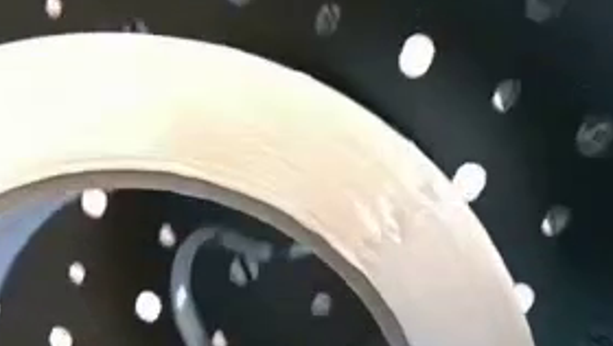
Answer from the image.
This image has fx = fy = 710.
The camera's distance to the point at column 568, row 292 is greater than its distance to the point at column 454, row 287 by 0.029 m.
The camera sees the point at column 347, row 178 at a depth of 0.101 m.
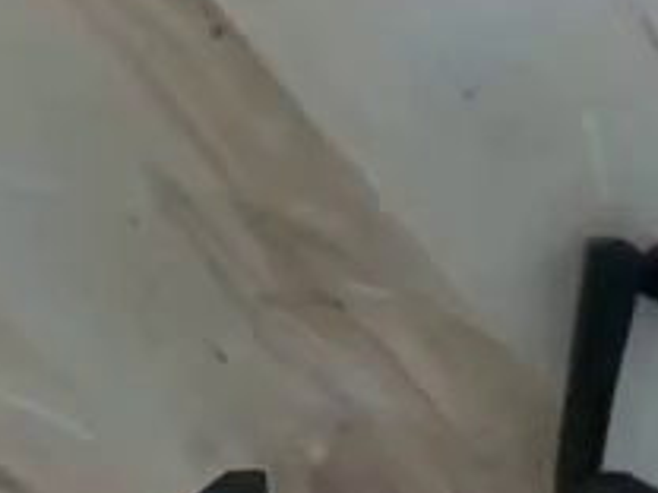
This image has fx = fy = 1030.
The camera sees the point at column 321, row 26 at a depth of 0.124 m.
